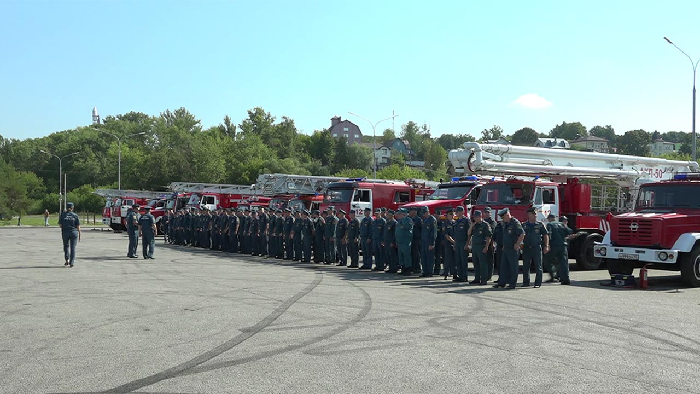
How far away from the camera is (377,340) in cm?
790

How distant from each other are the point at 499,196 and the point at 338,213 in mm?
4692

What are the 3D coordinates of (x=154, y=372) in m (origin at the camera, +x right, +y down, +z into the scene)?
(-1.90, 1.70, 6.36)

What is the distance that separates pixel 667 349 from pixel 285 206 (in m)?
21.8

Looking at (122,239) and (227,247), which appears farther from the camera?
(122,239)

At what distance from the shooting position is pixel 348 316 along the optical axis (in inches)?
376

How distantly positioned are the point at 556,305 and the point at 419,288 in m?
2.99

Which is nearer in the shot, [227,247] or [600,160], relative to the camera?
[600,160]

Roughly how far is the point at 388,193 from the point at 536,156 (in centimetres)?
715

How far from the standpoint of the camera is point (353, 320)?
30.0 ft

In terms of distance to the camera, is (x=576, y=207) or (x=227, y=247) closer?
(x=576, y=207)

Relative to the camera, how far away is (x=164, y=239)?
2997cm

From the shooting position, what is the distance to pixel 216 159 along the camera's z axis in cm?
6775

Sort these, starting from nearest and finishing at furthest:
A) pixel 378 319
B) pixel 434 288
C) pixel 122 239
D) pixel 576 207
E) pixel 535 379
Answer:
pixel 535 379, pixel 378 319, pixel 434 288, pixel 576 207, pixel 122 239

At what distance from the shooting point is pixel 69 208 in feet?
58.2

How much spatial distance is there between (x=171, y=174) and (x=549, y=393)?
62765mm

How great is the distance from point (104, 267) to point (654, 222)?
13236 mm

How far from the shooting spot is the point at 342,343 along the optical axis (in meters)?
7.64

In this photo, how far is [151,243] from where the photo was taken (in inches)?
790

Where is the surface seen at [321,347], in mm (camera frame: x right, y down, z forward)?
(-321, 1713, 7465)

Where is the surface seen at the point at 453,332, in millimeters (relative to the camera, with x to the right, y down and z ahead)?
(1317, 1736, 8359)

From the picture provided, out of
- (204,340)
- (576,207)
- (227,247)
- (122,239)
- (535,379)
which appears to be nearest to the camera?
(535,379)

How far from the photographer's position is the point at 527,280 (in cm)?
1386
